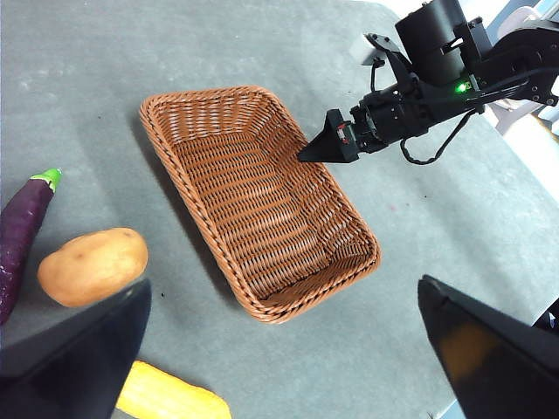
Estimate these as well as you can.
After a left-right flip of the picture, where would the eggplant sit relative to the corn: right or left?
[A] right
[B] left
[A] right
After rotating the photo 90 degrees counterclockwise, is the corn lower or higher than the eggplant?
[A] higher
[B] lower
[A] higher
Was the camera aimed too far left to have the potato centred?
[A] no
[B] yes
[A] no
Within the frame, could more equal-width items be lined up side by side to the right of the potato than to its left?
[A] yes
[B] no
[A] yes
